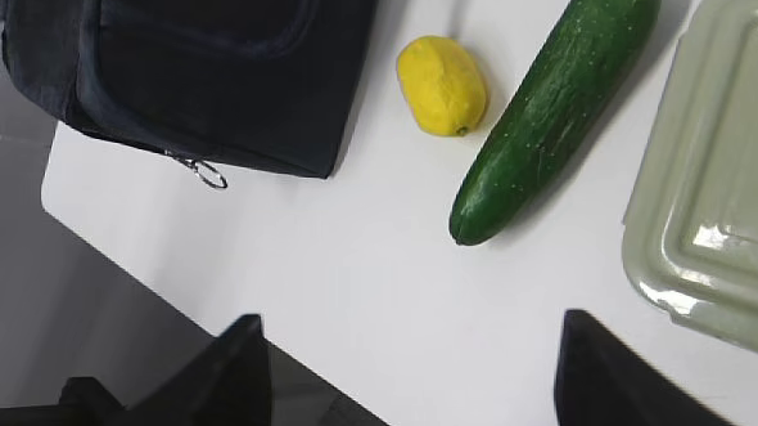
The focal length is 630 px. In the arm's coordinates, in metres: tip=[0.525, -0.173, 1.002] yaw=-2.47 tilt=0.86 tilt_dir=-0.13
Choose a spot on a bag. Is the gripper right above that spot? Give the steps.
Bag: at (193, 49)
Spot straight below the gripper: (704, 330)
Gap right in the picture ≈ -0.210 m
Gap up in the picture ≈ 0.149 m
Picture right, in the arm's axes = (cos(yaw), sin(yaw)) = (cos(-2.47), sin(-2.47)) = (-0.783, -0.622)
Picture up, in the arm's axes = (-sin(yaw), cos(yaw)) = (0.622, -0.783)
Move = gap right * picture right + gap up * picture up = -0.210 * (-0.783, -0.622) + 0.149 * (0.622, -0.783) = (0.257, 0.014) m
New position = tip + move = (0.525, -0.173) + (0.257, 0.014) = (0.782, -0.159) m
Length of the move = sqrt(0.257^2 + 0.014^2) = 0.257 m
Lined up (within 0.02 m)? 0.257 >= 0.02, so no
